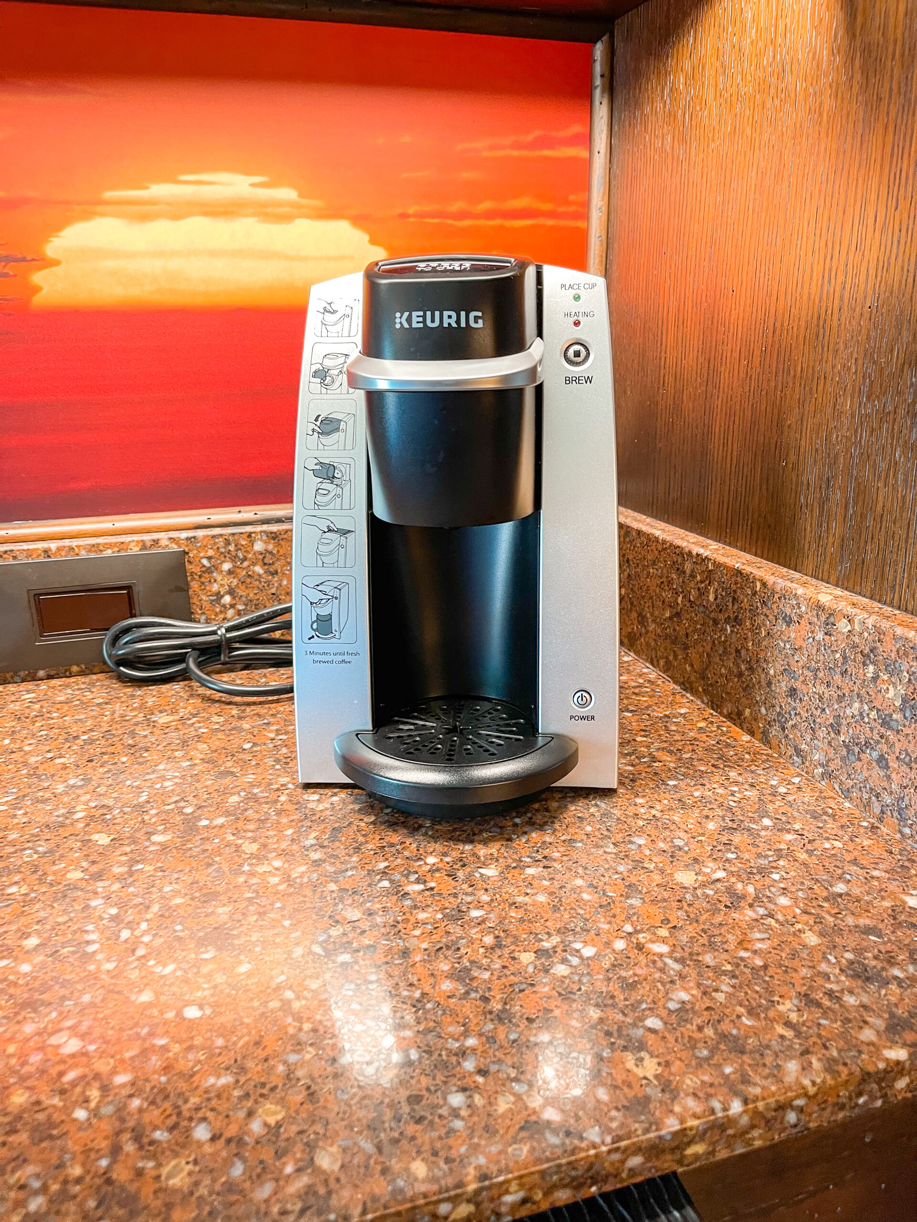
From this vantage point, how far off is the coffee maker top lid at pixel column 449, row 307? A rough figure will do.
It's roughly 0.48 meters from the lens.
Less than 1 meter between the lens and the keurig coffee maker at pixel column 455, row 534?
yes
